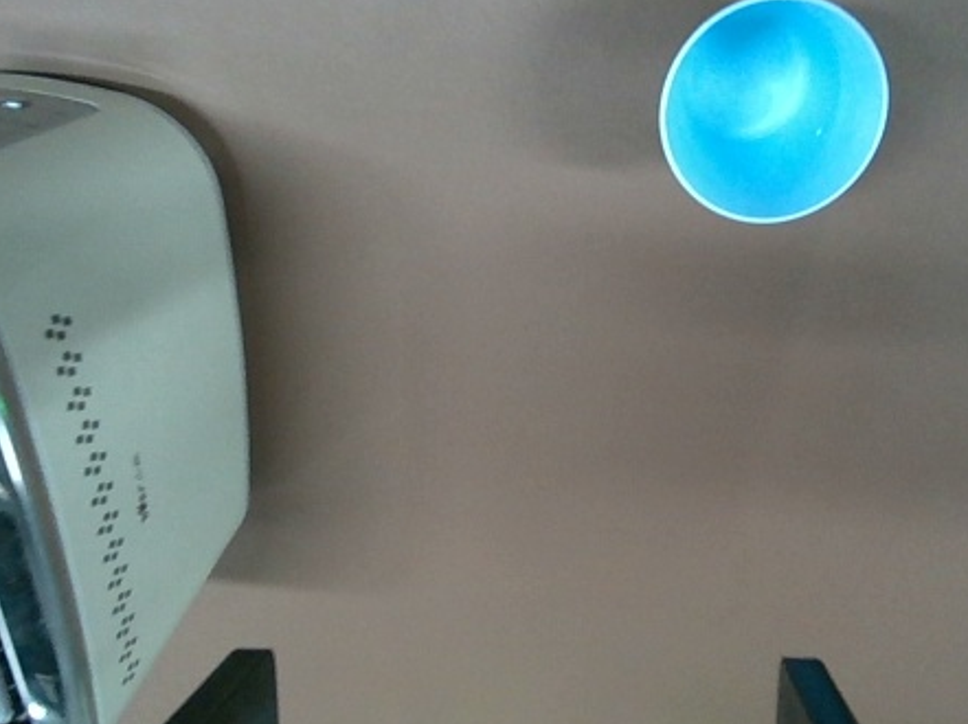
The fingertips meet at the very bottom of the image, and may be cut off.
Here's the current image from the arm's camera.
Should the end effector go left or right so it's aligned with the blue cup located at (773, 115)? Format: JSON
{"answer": "right"}
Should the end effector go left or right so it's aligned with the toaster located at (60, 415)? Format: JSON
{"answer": "left"}
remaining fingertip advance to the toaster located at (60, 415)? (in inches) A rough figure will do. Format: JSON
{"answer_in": 4}
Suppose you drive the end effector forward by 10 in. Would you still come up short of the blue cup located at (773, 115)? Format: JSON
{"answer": false}
